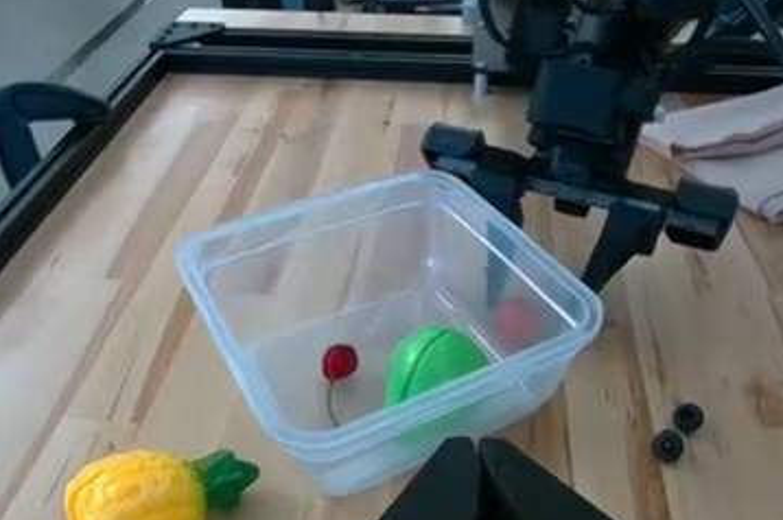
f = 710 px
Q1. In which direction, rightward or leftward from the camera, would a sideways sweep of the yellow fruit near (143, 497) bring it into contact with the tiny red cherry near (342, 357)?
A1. Rightward

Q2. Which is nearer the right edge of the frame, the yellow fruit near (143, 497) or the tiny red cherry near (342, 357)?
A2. The tiny red cherry

